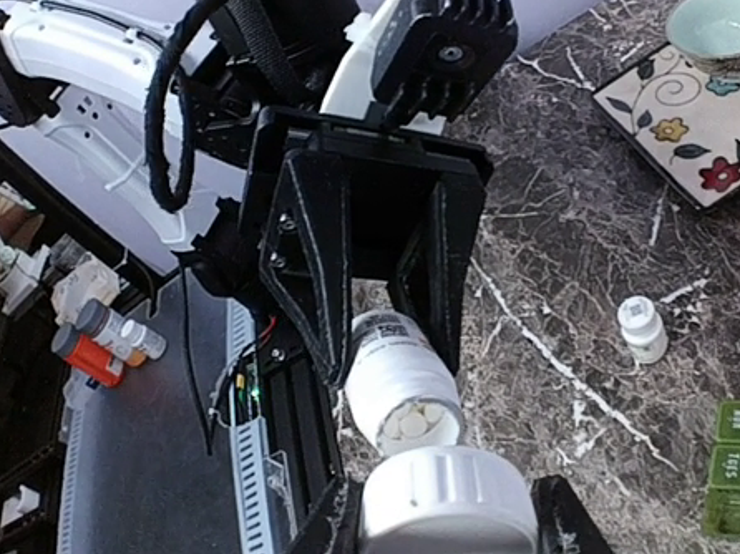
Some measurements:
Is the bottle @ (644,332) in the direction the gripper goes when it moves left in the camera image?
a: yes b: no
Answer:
b
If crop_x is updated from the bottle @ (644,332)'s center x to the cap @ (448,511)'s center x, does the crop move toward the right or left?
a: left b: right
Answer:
a
